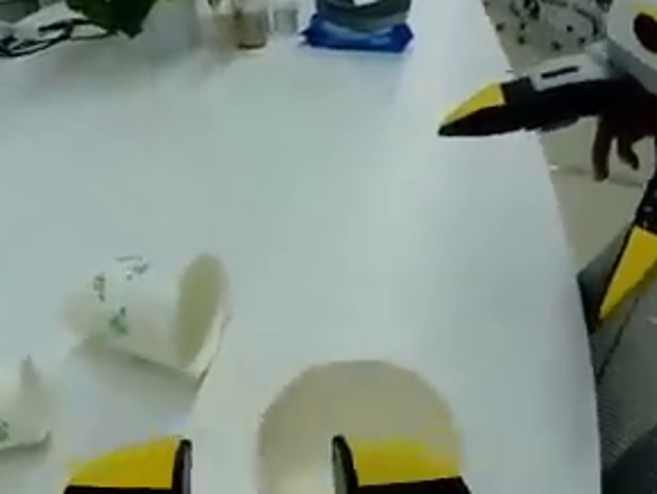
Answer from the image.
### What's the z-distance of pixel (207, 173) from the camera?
~45.4 cm.

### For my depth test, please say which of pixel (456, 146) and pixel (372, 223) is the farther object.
Pixel (456, 146).

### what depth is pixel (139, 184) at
~43.5 cm.

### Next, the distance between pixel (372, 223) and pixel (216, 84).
~34.3 cm.

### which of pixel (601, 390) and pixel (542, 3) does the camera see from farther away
Pixel (542, 3).

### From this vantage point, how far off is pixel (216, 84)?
~61.2 cm.

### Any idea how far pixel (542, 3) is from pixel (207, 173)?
~395.6 cm.

